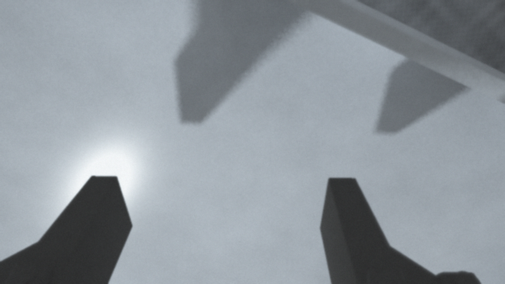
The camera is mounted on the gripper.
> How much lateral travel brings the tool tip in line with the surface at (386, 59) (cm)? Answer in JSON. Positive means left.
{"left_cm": -5}
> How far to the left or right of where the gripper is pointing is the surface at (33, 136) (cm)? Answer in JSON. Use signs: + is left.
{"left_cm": 8}
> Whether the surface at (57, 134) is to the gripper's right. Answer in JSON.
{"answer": false}
